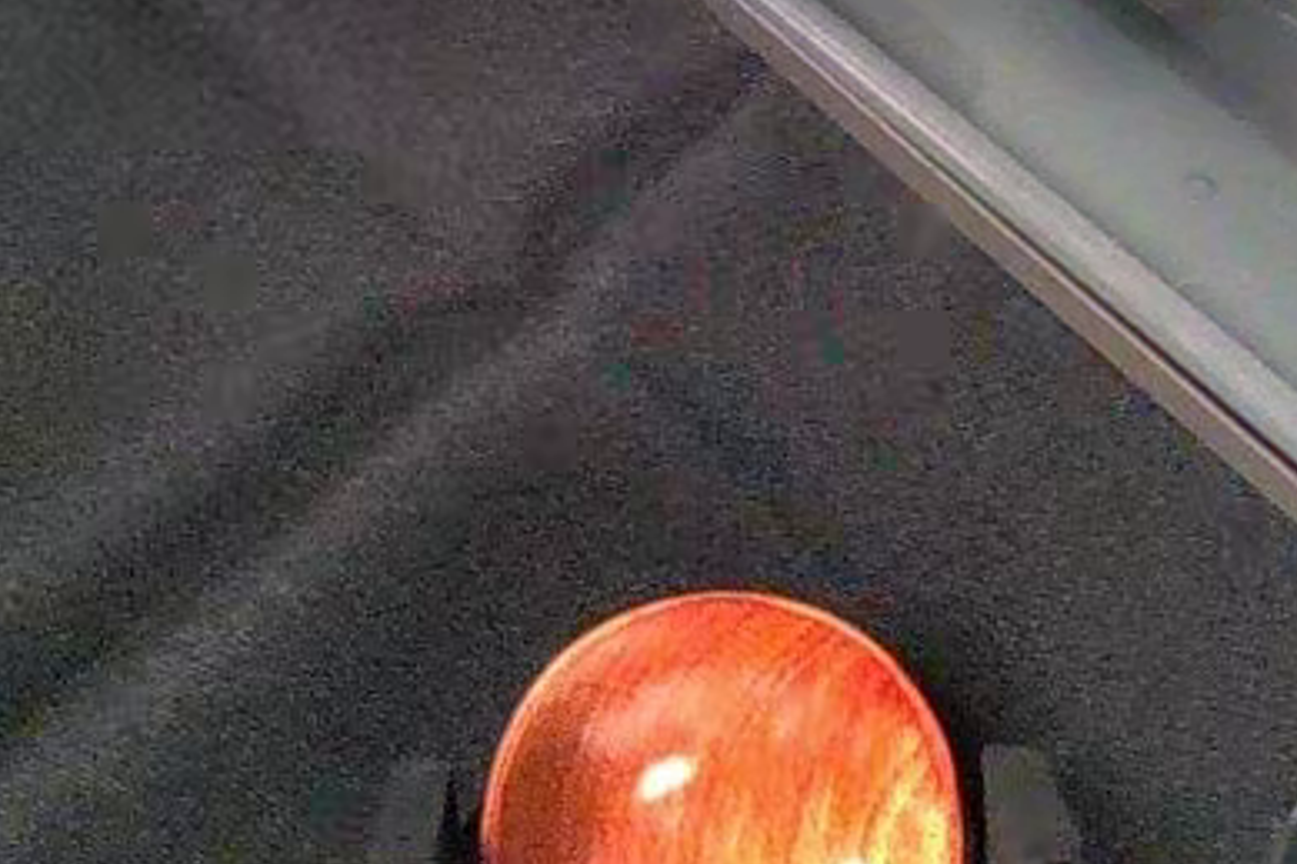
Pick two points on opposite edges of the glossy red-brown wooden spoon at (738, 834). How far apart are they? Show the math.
Actual size ≈ 6.3 cm
Edge pixels: (483, 848), (959, 823)
Size in pixels = √((959 − 483)² + (848 − 823)²) = 477 px
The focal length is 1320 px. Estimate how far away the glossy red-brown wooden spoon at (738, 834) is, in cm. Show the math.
Depth = focal length × actual size ÷ size in pixels = 1320 × 6.3 ÷ 477 = 17.4 cm
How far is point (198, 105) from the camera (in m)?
0.233
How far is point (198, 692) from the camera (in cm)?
19.7
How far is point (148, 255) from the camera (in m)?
0.223
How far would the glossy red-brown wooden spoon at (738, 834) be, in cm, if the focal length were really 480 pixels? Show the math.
Depth = focal length × actual size ÷ size in pixels = 480 × 6.3 ÷ 477 = 6.3 cm
